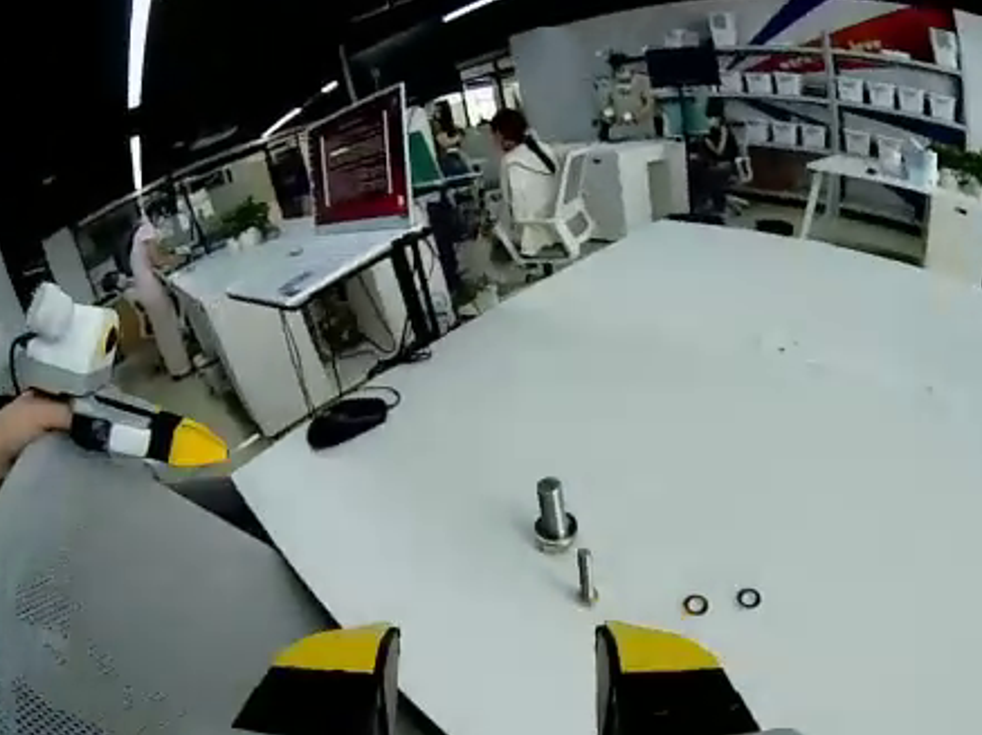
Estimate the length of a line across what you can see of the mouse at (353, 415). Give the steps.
True size ~ 11.3 cm
Edges: (308, 438), (385, 400)
Size in the image = sqrt((385 - 308)**2 + (438 - 400)**2) = 86 px
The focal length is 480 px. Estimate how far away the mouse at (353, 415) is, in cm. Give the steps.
Distance from the camera = focal length * true size / size in the image = 480 * 11.3 / 86 = 63.1 cm
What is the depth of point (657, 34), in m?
3.890
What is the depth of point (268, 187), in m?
4.556
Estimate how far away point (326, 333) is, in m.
2.899
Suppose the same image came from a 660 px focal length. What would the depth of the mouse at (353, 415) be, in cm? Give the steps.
Distance from the camera = focal length * true size / size in the image = 660 * 11.3 / 86 = 86.7 cm
